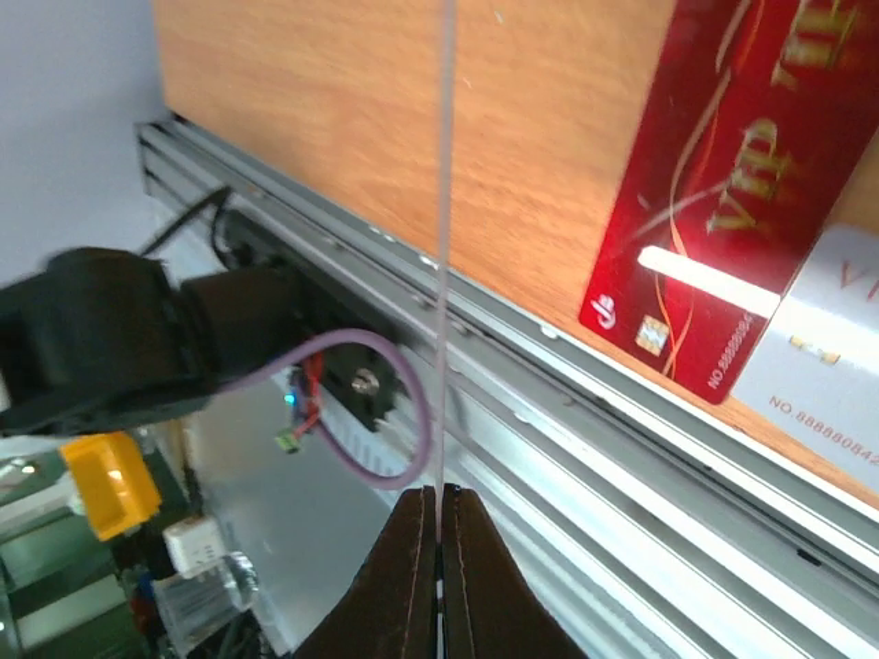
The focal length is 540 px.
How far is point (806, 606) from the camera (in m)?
0.155
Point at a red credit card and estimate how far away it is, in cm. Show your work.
Pixel: (761, 117)
Edge pixels: (632, 150), (830, 212)
Size in pixels = √((830 − 632)² + (212 − 150)²) = 207 px
Actual size ≈ 5.3 cm
Depth = focal length × actual size ÷ size in pixels = 540 × 5.3 ÷ 207 = 13.8 cm
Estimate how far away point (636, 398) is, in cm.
18.4
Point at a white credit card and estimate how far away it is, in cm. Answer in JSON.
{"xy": [811, 378], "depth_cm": 13.8}
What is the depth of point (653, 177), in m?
0.155
